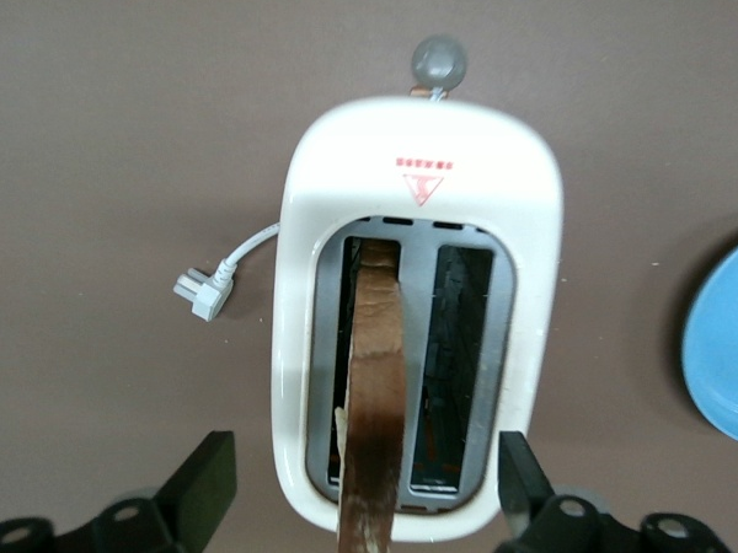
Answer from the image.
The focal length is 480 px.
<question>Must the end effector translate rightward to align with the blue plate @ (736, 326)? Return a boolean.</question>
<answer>true</answer>
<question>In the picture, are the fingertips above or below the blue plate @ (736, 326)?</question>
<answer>The fingertips appear below the blue plate @ (736, 326) in the picture.</answer>
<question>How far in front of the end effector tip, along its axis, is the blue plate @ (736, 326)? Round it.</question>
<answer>Around 22 centimetres forward.</answer>
